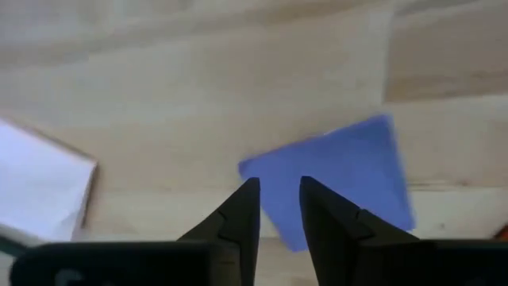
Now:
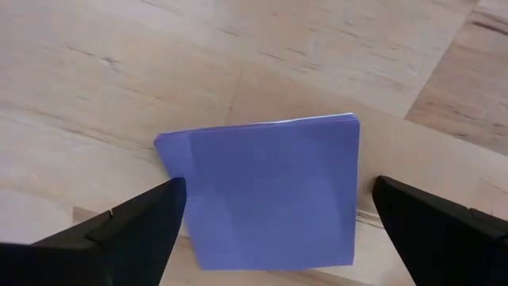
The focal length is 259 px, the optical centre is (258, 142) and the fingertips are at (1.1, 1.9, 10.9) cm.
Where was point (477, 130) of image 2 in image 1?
[460, 86]
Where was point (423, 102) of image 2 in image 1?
[397, 85]
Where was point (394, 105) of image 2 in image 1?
[369, 97]
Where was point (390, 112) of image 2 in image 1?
[370, 104]
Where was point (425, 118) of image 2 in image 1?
[406, 95]
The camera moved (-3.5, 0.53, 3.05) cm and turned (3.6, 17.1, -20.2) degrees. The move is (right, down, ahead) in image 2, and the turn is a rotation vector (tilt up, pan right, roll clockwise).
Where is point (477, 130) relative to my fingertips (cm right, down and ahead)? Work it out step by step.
In image 1: (460, 86)
Lens distortion: small
Corrected for the turn = (460, 86) rotated by (-3.6, -17.1, 20.2) degrees = (360, 159)
Disparity in x = 360 - 477 = -117 px
Pixels from centre = 360 - 258 = 102 px
Depth = (focal length * move right - pixels from centre * move ahead) / disparity = (259 * (-3.5) - 102 * 3.05) / (-117) = (-906.5 - 311.1) / (-117) = -1217.6 / (-117) = 10.4 cm
Right of the camera = (x - centre x) * depth / focal length = (477 - 258) * 10.4 / 259 = 8.8 cm
Down from the camera = (y - centre y) * depth / focal length = (130 - 142) * 10.4 / 259 = -0.5 cm
From the fingertips = (right, down, depth) - fingertips = (8.8, -0.5, 10.4) - (1.1, 1.9, 10.9) = (7.7, -2.4, -0.5) cm
Would the fingertips close on that exact spot? no
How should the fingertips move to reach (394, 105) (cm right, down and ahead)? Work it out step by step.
In image 1: (369, 97)
Lens distortion: small
Corrected for the turn = (369, 97) rotated by (-3.6, -17.1, 20.2) degrees = (292, 141)
Disparity in x = 292 - 394 = -102 px
Pixels from centre = 292 - 258 = 34 px
Depth = (focal length * move right - pixels from centre * move ahead) / disparity = (259 * (-3.5) - 34 * 3.05) / (-102) = (-906.5 - 103.7) / (-102) = -1010.2 / (-102) = 9.9 cm
Right of the camera = (x - centre x) * depth / focal length = (394 - 258) * 9.9 / 259 = 5.2 cm
Down from the camera = (y - centre y) * depth / focal length = (105 - 142) * 9.9 / 259 = -1.4 cm
From the fingertips = (right, down, depth) - fingertips = (5.2, -1.4, 9.9) - (1.1, 1.9, 10.9) = (4.1, -3.3, -1.0) cm
Would the fingertips close on that exact spot? no
